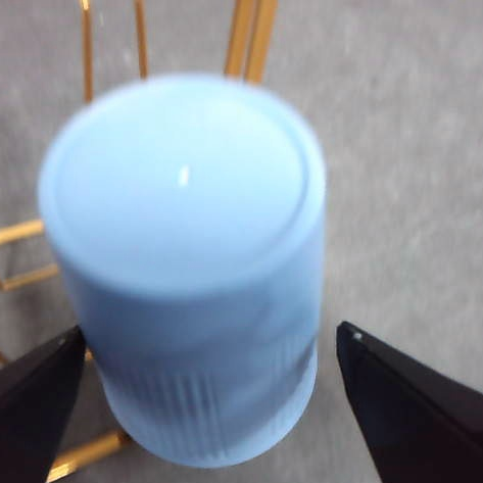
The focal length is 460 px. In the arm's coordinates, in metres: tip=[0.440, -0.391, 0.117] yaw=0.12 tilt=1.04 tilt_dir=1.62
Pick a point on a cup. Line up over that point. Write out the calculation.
Cup: pixel (184, 256)
Spot straight below the gripper: (211, 339)
Offset right in the picture ≈ -0.009 m
Offset up in the picture ≈ -0.012 m (measured parallel to the ground, though from here the point appears above the landing spot)
Picture right, in the arm's axes = (cos(yaw), sin(yaw)) = (cos(0.12), sin(0.12)) = (0.993, 0.120)
Picture up, in the arm's axes = (-sin(yaw), cos(yaw)) = (-0.120, 0.993)
Move = offset right × picture right + offset up × picture up = -0.009 × (0.993, 0.120) + (-0.012) × (-0.120, 0.993) = (-0.007, -0.013) m
Goal = tip + move = (0.440, -0.391) + (-0.007, -0.013) = (0.433, -0.404) m
Distance to move = √((-0.007)² + (-0.013)²) = 0.015 m
Lined up before the move (within 0.02 m)? 0.015 < 0.02, so yes
